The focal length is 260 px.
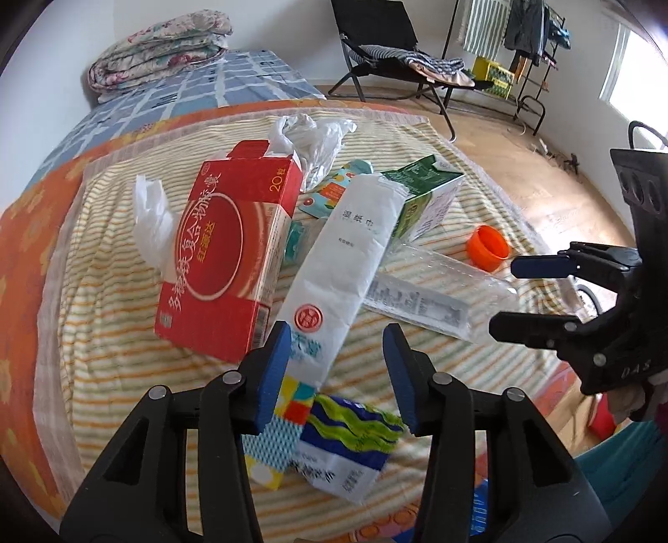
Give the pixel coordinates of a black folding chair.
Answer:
(375,24)

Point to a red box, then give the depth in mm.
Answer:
(225, 254), 145 mm

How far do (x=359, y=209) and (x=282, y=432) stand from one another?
13.4 cm

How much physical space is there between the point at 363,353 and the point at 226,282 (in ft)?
0.333

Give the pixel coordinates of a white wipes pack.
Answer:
(346, 259)

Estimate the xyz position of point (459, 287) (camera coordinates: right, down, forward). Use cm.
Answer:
(11.4, 2.2, 21.5)

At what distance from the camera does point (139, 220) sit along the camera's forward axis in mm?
152

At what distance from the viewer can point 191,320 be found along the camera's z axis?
0.137 meters

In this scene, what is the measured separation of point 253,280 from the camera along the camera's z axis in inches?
5.50

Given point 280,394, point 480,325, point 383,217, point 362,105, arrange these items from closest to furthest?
point 280,394
point 383,217
point 480,325
point 362,105

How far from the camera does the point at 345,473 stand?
0.115m

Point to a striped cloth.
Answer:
(105,334)

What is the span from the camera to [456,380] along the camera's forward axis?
7.0 cm

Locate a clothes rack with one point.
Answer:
[525,24]

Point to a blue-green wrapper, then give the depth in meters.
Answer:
(346,434), 0.127 meters

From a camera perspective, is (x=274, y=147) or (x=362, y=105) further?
(x=362, y=105)

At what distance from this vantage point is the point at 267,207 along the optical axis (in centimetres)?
15.3

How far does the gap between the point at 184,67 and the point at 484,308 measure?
4.587 ft

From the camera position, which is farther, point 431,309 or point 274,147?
point 274,147

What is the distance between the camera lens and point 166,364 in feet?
0.465

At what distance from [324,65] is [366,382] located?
6.176 ft

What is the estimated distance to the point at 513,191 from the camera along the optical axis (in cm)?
98.2

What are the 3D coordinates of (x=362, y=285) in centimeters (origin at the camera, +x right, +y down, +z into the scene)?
(1.5, 1.2, 14.0)
